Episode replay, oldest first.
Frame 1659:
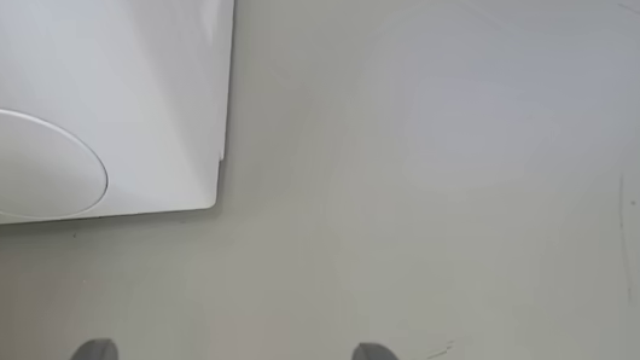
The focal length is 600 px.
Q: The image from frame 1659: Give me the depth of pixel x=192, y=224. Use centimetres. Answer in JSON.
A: {"estimate_cm": 37.7}
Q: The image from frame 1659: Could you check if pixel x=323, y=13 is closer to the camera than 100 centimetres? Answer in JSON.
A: {"estimate": true}
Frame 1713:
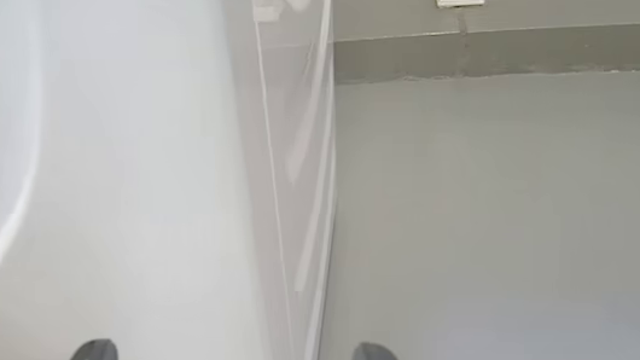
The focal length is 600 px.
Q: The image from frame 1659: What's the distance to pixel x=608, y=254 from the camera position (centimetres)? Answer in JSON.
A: {"estimate_cm": 34.6}
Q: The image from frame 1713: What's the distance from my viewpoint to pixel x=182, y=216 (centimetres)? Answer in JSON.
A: {"estimate_cm": 24.7}
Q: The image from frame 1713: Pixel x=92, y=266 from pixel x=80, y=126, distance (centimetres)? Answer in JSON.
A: {"estimate_cm": 7.8}
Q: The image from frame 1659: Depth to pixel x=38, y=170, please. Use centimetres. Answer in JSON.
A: {"estimate_cm": 31.6}
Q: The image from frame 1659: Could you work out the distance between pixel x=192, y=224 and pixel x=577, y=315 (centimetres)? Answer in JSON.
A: {"estimate_cm": 22.4}
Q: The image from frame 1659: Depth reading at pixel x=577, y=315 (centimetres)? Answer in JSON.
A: {"estimate_cm": 32.6}
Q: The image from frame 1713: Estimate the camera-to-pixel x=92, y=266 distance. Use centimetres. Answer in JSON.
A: {"estimate_cm": 26.9}
